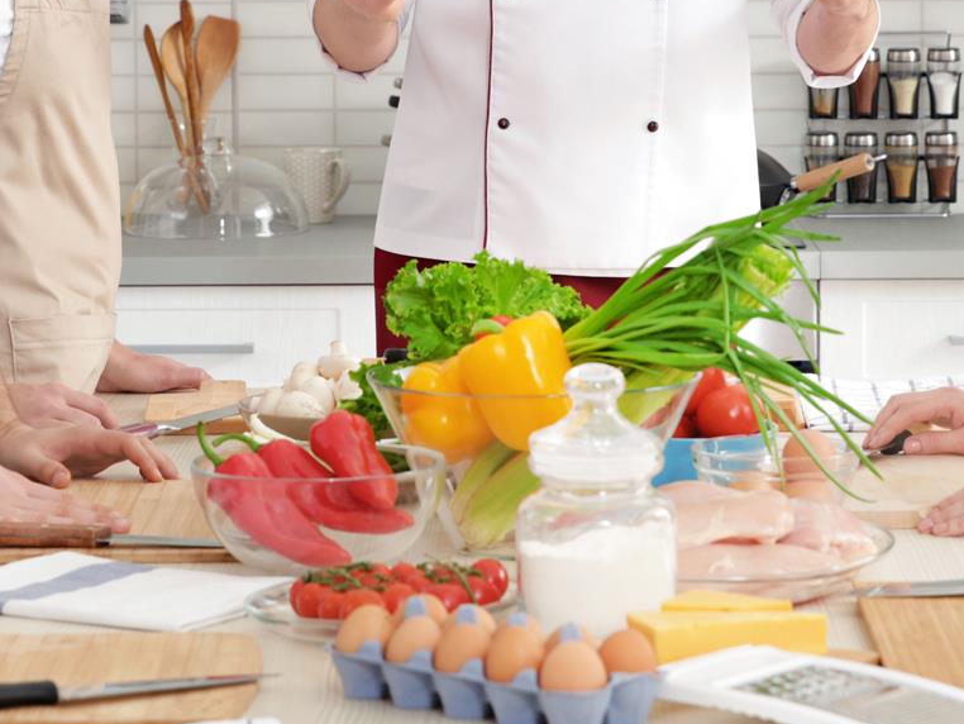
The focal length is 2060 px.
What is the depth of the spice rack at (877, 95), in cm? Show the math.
Opposite edges: (947, 32), (946, 212)
True span ≈ 33.8 cm
Apparent span = √((947 − 946)² + (212 − 32)²) = 180 px
Depth = focal length × true span ÷ apparent span = 2060 × 33.8 ÷ 180 = 386.8 cm
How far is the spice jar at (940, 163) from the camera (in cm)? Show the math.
Opposite edges: (942, 129), (938, 203)
True span ≈ 13.9 cm
Apparent span = √((942 − 938)² + (203 − 129)²) = 74 px
Depth = focal length × true span ÷ apparent span = 2060 × 13.9 ÷ 74 = 386.9 cm
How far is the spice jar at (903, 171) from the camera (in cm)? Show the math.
Opposite edges: (901, 130), (901, 203)
True span ≈ 13.6 cm
Apparent span = 203 − 130 = 73 px
Depth = focal length × true span ÷ apparent span = 2060 × 13.6 ÷ 73 = 383.8 cm
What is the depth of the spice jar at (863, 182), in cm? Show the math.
Opposite edges: (862, 130), (864, 204)
True span ≈ 14.1 cm
Apparent span = √((864 − 862)² + (204 − 130)²) = 74 px
Depth = focal length × true span ÷ apparent span = 2060 × 14.1 ÷ 74 = 392.5 cm
